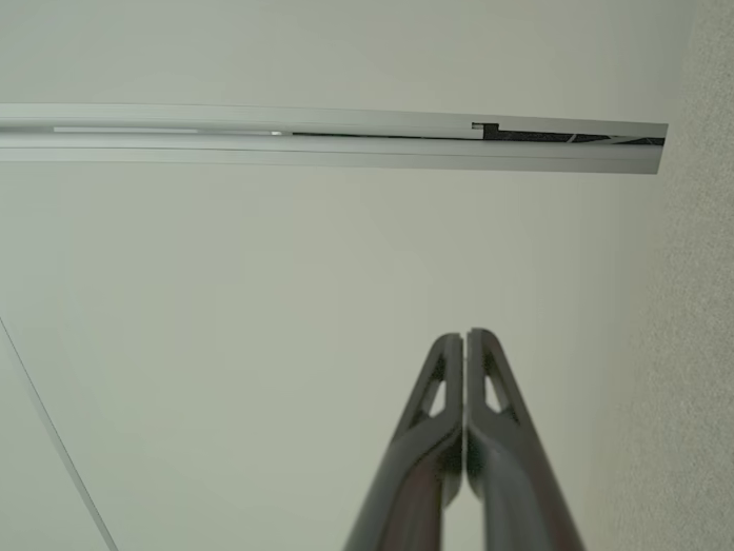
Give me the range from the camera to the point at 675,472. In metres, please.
0.267 meters.
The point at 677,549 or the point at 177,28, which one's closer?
The point at 677,549.
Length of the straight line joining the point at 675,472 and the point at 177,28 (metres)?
0.665 meters.
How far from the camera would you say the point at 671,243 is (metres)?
0.306 meters.
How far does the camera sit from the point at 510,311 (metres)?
0.744 meters.
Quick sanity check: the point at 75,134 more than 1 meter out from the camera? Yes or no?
No.
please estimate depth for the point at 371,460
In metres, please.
0.898 meters.
